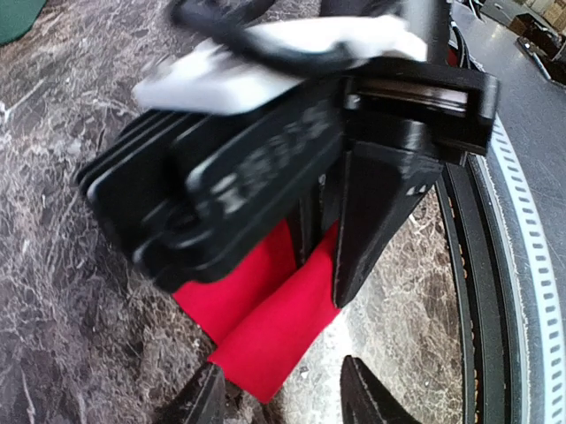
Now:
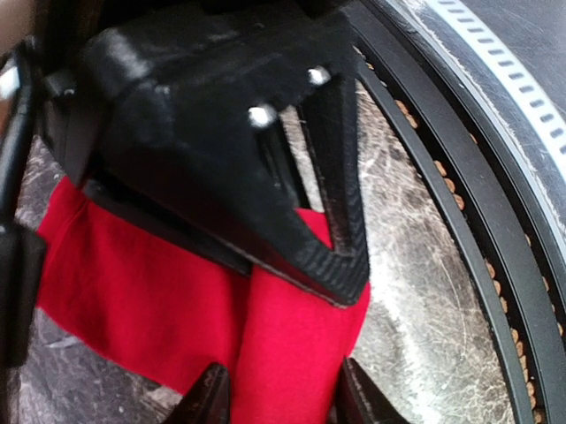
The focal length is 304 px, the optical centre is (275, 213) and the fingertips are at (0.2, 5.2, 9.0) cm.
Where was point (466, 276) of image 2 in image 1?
[457, 318]
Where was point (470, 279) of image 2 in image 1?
[459, 321]
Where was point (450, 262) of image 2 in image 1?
[450, 305]
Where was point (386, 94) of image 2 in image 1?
[444, 191]
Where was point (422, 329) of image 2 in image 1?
[424, 339]
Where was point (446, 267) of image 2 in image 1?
[447, 307]
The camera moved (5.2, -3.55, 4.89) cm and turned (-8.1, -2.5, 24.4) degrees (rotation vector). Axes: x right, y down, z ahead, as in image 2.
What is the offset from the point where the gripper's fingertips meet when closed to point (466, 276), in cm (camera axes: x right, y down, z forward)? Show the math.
Same point in image 1: (457, 318)
Lens distortion: large, but it mostly cancels out here
Without the rotation = (457, 318) rotated by (8.1, 2.5, -24.4) degrees = (490, 189)
Parallax in y = 189 - 276 = -87 px
Pixels from centre = 189 - 213 = -24 px
Depth = (focal length * move down - pixels from centre * move ahead) / parallax = (304 * (-3.55) - (-24) * 4.89) / (-87) = (-1079.2 - (-117.36)) / (-87) = -961.84 / (-87) = 11.1 cm
Right of the camera ≈ 8.2 cm
Down from the camera ≈ 2.7 cm
From the fingertips = (right, down, depth) - fingertips = (8.2, 2.7, 11.1) - (0.2, 5.2, 9.0) = (8.0, -2.5, 2.1) cm
Would closing now pinch that exact spot? no
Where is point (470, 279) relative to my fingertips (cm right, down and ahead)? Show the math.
Same point in image 1: (459, 321)
Lens distortion: large, but it mostly cancels out here
Without the rotation = (459, 321) rotated by (8.1, 2.5, -24.4) degrees = (493, 191)
Parallax in y = 191 - 279 = -88 px
Pixels from centre = 191 - 213 = -22 px
Depth = (focal length * move down - pixels from centre * move ahead) / parallax = (304 * (-3.55) - (-22) * 4.89) / (-88) = (-1079.2 - (-107.58)) / (-88) = -971.62 / (-88) = 11.0 cm
Right of the camera ≈ 8.4 cm
Down from the camera ≈ 2.8 cm
From the fingertips = (right, down, depth) - fingertips = (8.4, 2.8, 11.0) - (0.2, 5.2, 9.0) = (8.2, -2.4, 2.0) cm
Would closing now pinch that exact spot? no
